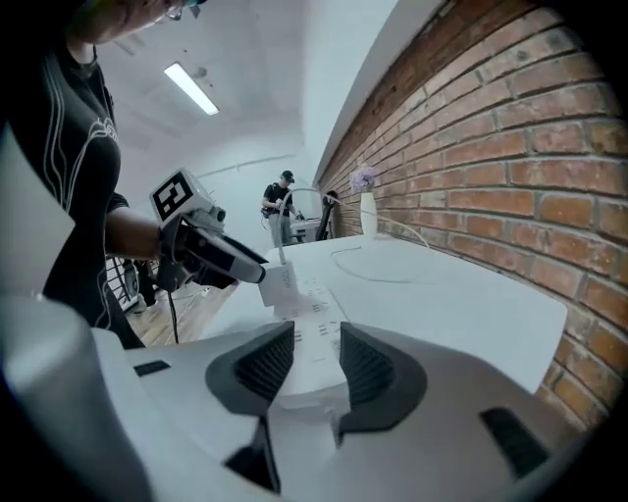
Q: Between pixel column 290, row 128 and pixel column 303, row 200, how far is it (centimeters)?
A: 154.4
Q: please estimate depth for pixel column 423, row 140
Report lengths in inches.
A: 13.8
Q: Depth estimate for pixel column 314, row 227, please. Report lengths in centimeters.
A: 222.8
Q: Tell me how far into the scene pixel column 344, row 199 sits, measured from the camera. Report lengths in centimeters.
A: 132.5
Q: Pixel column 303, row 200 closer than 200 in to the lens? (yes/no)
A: Yes
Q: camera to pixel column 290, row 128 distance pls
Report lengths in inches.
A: 98.3
